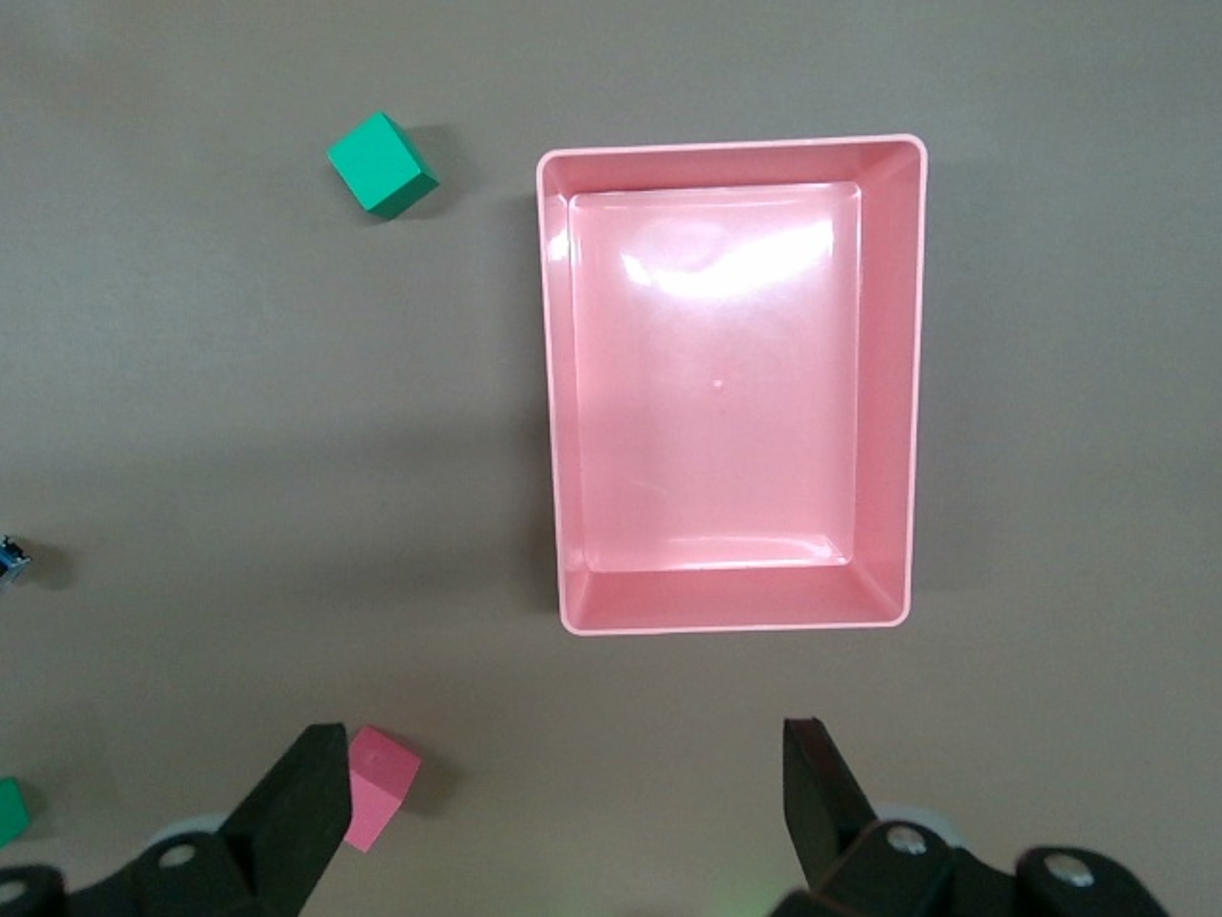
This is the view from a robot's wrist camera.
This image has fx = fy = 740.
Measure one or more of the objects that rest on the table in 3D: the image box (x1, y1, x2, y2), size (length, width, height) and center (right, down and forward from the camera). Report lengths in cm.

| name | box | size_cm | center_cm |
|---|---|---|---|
| green cube | [328, 113, 439, 220] | [5.8, 5.3, 5.1] | [-15.7, -20.6, 52.9] |
| pink plastic tray | [538, 136, 926, 634] | [32.5, 24.5, 8.6] | [8.2, -4.7, 53.4] |

